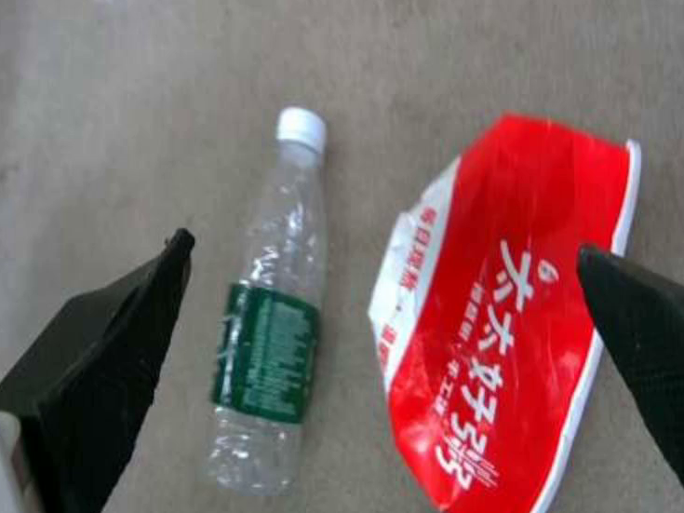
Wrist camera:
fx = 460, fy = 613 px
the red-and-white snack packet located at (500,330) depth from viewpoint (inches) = 8.2
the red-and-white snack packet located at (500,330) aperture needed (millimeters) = 102
